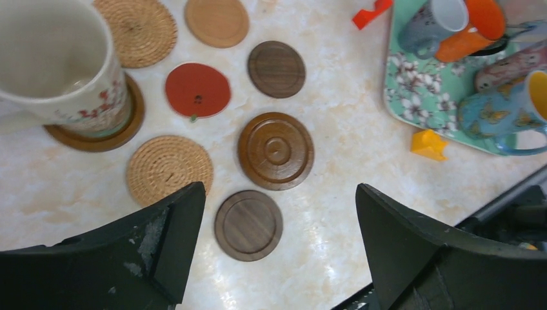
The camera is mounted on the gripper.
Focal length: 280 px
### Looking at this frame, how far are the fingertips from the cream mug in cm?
28.6

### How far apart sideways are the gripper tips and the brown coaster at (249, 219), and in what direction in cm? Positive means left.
3.7

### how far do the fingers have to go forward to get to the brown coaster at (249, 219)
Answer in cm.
8.8

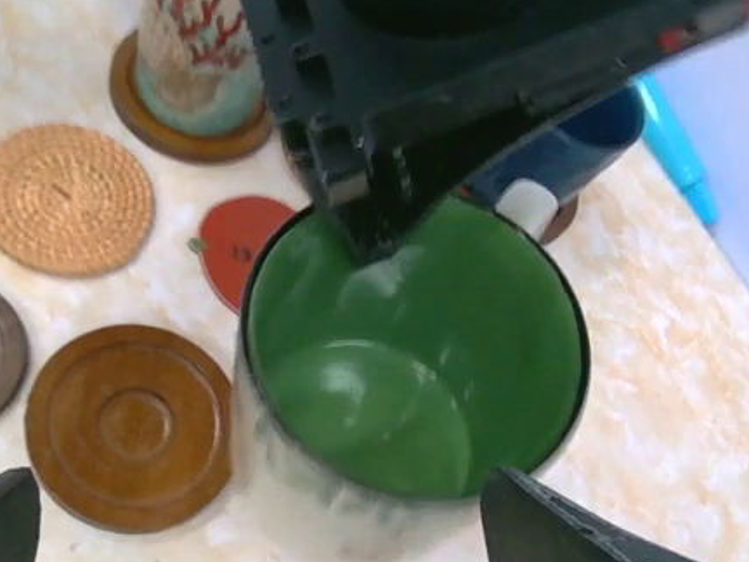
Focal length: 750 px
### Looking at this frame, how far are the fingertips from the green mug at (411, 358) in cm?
14.2

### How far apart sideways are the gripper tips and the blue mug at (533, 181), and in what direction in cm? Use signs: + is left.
-16.4

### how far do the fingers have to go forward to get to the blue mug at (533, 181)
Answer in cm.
32.0

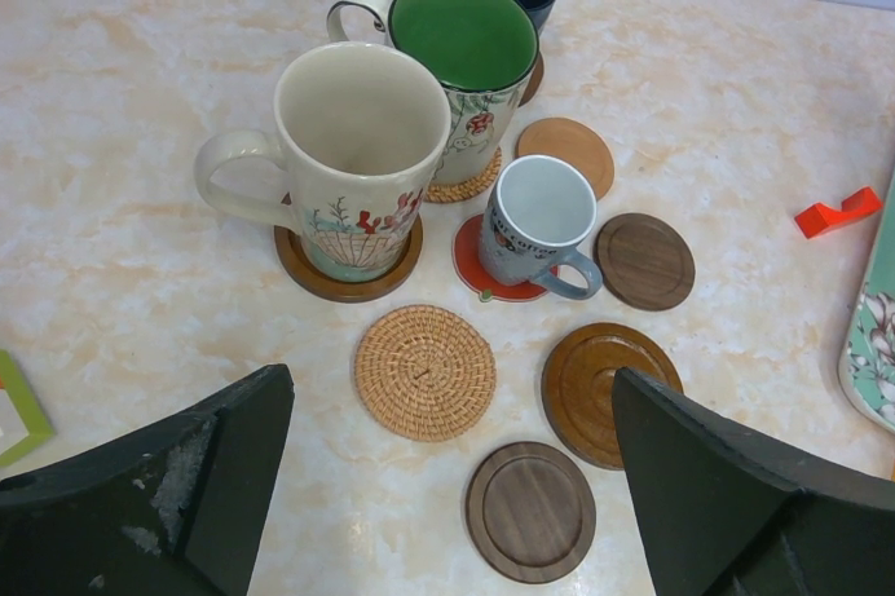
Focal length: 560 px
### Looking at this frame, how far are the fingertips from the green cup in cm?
33.4

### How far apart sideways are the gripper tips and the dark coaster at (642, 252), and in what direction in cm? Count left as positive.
-16.2

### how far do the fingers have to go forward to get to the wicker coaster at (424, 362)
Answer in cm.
14.5

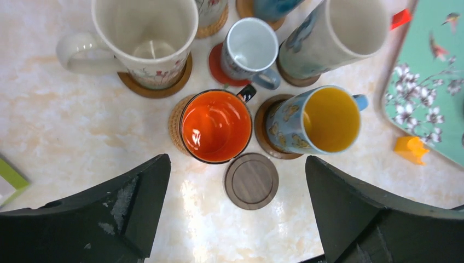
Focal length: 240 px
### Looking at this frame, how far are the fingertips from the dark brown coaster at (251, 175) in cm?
23.4

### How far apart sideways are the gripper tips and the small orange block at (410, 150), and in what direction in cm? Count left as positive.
-32.3

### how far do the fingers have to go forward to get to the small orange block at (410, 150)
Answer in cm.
17.3

